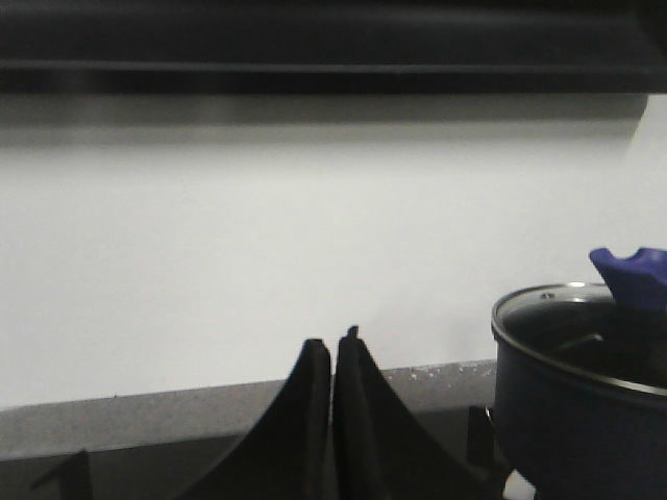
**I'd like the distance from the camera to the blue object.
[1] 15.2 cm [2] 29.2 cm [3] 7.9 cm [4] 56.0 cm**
2

